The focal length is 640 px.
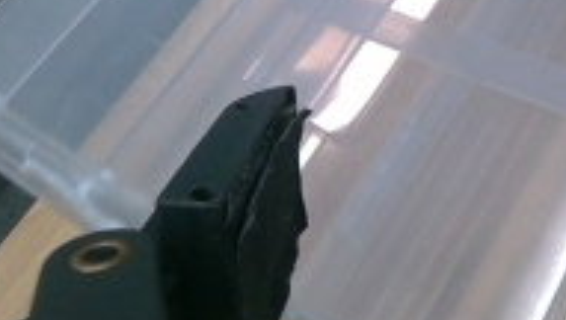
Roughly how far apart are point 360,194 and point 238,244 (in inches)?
11.16

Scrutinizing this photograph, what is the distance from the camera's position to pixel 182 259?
3.02 inches

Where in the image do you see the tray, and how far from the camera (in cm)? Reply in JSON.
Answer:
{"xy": [466, 188], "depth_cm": 33.1}

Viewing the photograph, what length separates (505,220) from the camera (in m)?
0.314

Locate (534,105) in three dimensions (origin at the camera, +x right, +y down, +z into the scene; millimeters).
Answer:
(138, -29, 334)

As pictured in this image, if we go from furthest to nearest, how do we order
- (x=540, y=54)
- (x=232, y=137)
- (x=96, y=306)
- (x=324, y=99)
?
(x=324, y=99) → (x=540, y=54) → (x=232, y=137) → (x=96, y=306)

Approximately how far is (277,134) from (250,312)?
26 millimetres

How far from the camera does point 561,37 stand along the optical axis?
0.345 metres

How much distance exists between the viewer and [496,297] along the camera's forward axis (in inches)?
11.84

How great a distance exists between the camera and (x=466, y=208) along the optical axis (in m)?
0.326

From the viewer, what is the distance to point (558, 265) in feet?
0.965

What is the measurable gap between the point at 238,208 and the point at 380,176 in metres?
0.284

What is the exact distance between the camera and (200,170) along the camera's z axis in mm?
82

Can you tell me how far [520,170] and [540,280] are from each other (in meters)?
0.058

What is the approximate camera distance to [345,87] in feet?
1.287

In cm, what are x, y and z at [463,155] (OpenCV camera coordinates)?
(9.8, -0.2, 34.0)

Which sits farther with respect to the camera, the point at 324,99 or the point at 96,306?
the point at 324,99

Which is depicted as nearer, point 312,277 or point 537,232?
point 537,232
